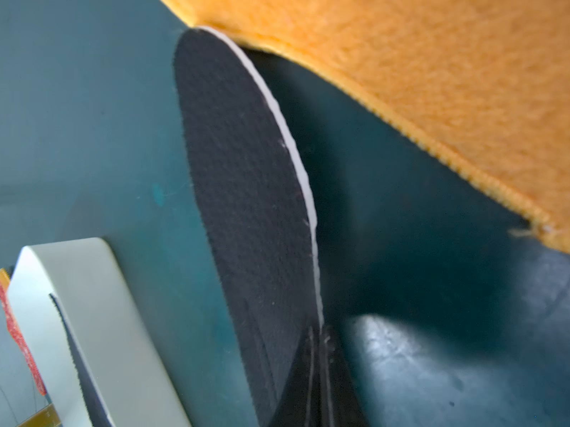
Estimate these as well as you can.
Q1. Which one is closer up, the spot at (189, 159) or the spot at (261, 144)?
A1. the spot at (261, 144)

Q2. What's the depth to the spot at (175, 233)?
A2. around 16.5 cm

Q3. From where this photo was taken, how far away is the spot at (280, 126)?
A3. around 8.7 cm

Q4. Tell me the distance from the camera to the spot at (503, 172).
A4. around 6.0 cm

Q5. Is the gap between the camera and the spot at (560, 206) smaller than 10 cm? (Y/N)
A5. Y

